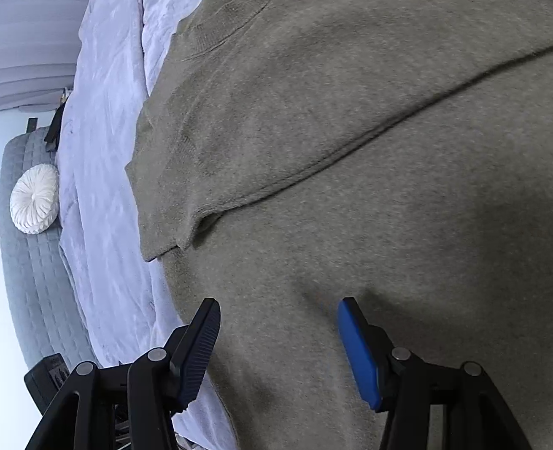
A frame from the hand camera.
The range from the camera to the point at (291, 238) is 6.0 inches.
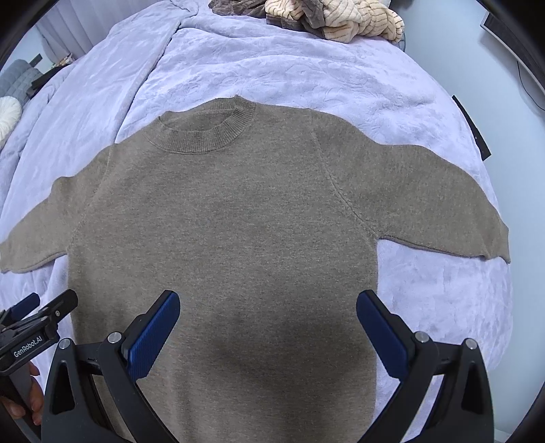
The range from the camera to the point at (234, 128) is 10.2 inches.
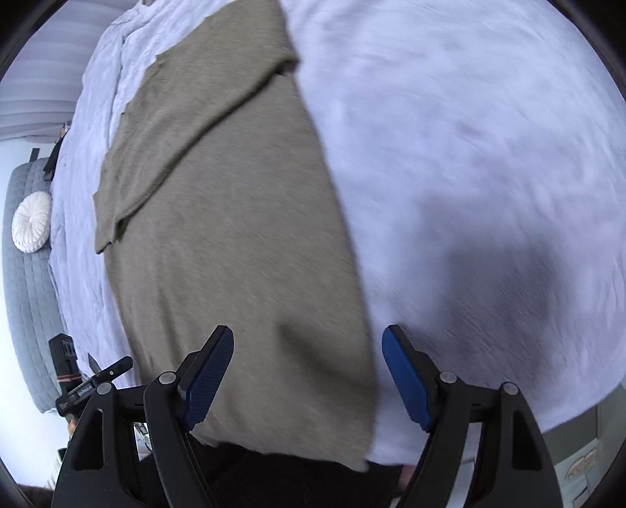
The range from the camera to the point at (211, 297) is 7.1 inches.
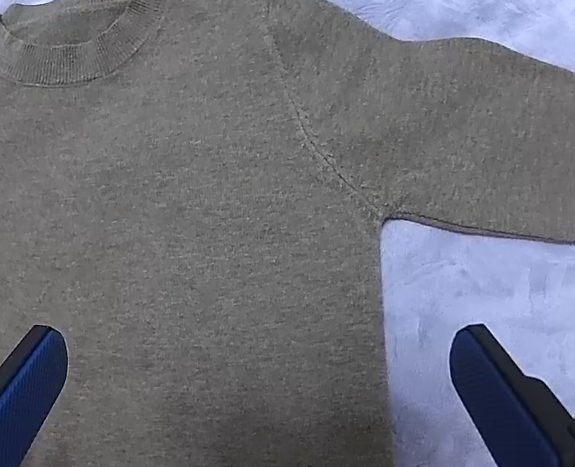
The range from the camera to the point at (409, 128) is 11.9 inches.
